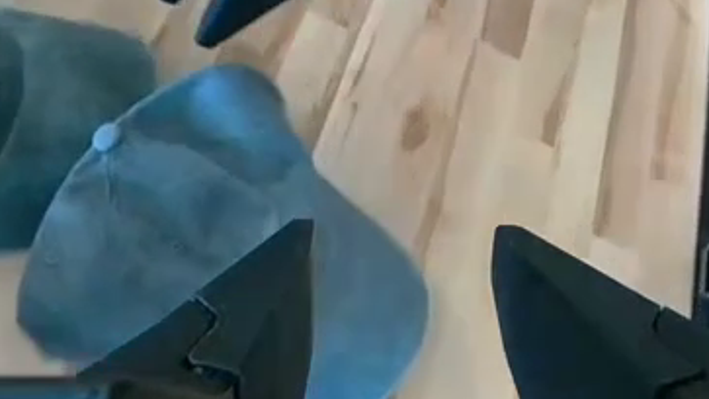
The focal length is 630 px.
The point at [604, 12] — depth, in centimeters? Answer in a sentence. From the lens, the point at [604, 12] is about 57.1 centimeters away.
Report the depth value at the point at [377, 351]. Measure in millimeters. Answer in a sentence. The point at [377, 351] lies at roughly 376 millimeters from the camera.
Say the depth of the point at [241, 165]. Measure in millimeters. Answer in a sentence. The distance between the lens and the point at [241, 165] is 372 millimeters.
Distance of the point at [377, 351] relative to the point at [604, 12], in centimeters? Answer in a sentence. From the point at [604, 12] to the point at [377, 351] it is 39.2 centimeters.
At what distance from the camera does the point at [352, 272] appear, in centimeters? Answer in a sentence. The point at [352, 272] appears at a camera distance of 38.4 centimeters.
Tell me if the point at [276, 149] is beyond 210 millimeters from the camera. yes
